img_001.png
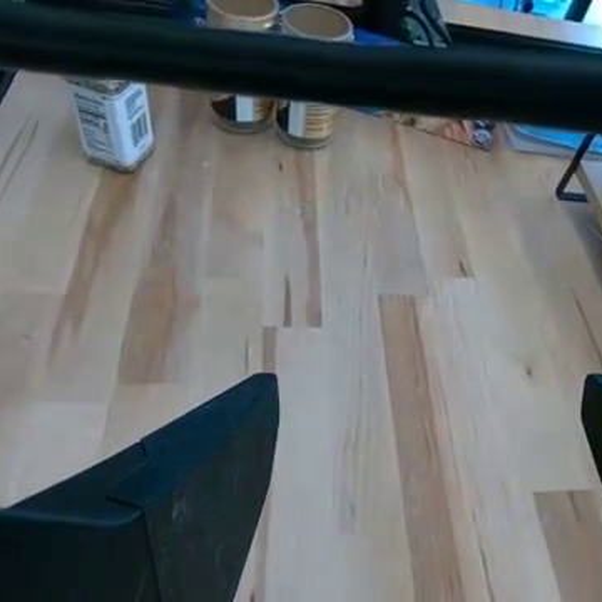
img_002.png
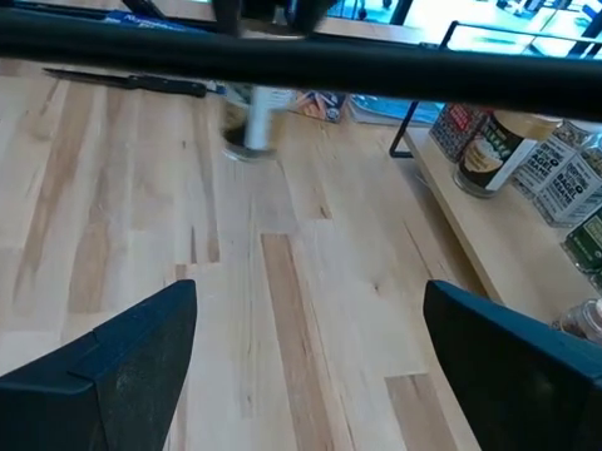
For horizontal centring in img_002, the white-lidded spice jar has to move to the left.
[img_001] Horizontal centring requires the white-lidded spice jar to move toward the right.
